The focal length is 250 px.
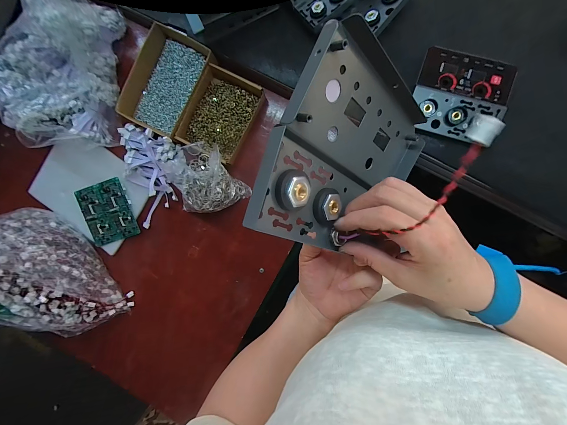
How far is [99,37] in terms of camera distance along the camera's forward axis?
21.17 inches

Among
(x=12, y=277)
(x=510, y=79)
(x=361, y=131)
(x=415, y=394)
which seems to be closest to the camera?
(x=415, y=394)

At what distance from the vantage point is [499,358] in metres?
0.17

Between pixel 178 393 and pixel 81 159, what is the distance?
60.1cm

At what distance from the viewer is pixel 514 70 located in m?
0.43

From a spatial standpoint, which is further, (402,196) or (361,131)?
(361,131)

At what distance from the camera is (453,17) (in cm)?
45.1

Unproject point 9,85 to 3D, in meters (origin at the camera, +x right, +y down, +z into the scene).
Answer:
(-0.586, -0.272, 0.536)

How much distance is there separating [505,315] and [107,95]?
74.5cm

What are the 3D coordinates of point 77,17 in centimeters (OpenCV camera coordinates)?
(-40.7, -38.6, 49.3)

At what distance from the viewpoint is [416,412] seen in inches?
6.06

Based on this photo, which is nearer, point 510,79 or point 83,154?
point 510,79

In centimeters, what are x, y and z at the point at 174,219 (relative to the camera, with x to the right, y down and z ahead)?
(-25.3, 1.7, 58.2)

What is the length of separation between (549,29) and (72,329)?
3.556 ft

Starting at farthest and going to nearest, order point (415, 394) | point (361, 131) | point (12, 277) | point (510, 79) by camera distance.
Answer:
point (12, 277), point (510, 79), point (361, 131), point (415, 394)

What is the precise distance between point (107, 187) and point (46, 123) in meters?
0.20

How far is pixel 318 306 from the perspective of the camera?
0.883 ft

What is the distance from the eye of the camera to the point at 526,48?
43.1 centimetres

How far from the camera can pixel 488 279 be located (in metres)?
0.20

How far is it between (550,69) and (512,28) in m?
0.10

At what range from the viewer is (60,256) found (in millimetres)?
528

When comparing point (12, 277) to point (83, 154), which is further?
point (83, 154)

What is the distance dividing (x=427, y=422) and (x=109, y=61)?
0.79 m
